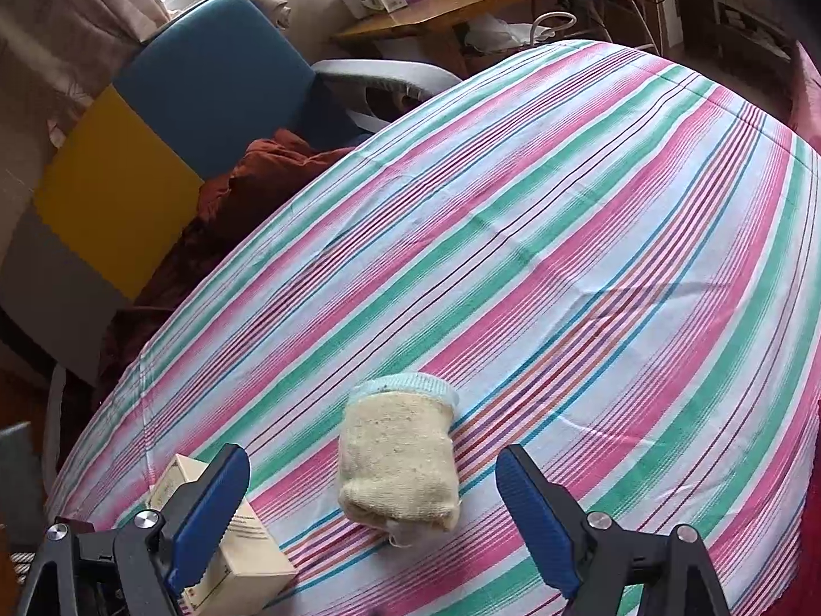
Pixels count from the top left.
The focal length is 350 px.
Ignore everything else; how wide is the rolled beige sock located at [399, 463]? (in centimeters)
~5.2 centimeters.
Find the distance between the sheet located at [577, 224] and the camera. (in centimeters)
~18.5 centimeters.
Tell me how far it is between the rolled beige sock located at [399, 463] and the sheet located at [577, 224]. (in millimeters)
~181 millimeters.
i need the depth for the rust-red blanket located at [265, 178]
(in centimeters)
~35.6 centimeters.
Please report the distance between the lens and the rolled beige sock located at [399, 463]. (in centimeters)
~13.9 centimeters.
